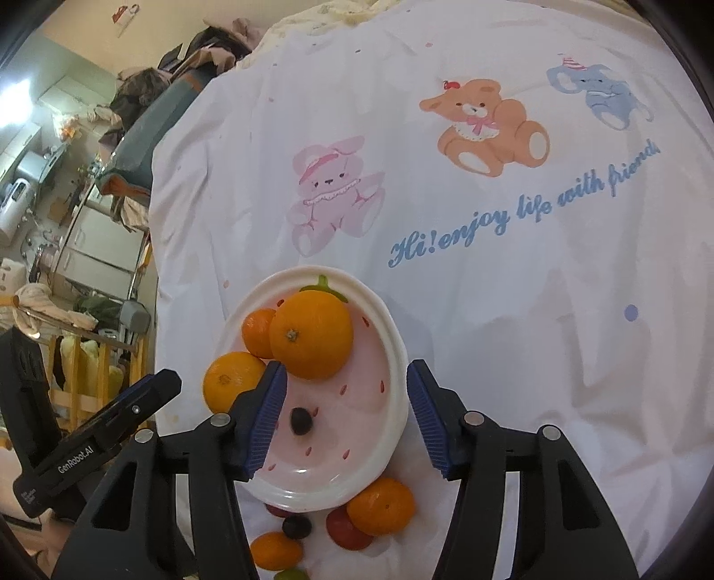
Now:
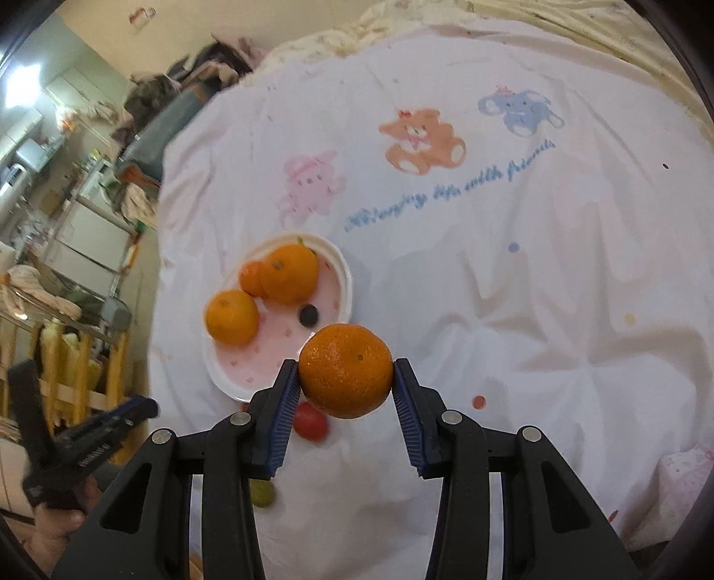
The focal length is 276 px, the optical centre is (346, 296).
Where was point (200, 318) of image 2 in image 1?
[203, 373]
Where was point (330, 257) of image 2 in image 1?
[369, 310]
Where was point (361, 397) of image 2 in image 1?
moved
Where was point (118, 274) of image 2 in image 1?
[134, 274]
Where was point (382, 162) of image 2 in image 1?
[433, 153]
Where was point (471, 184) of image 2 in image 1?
[566, 198]
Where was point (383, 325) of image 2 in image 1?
hidden
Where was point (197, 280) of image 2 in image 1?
[195, 320]
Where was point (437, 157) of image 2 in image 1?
[511, 149]
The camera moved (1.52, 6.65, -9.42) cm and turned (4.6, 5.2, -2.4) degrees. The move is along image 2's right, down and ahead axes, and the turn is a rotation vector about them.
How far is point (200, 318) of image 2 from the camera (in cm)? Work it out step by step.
In image 1: (203, 373)
Lens distortion: too large to triangulate
Depth ~ 33.4 cm
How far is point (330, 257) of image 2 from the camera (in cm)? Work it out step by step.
In image 1: (369, 310)
Lens distortion: small
Corrected for the turn = (369, 310) rotated by (-4.6, -5.2, 2.4) degrees = (343, 333)
Shift in y = 333 - 257 = 76 px
Pixels from centre = 333 - 296 = 37 px
Depth = (focal length * move down - pixels from centre * move ahead) / shift = (276 * 6.65 - 37 * (-9.42)) / 76 = (1835.4 - (-348.54)) / 76 = 2183.94 / 76 = 28.7 cm
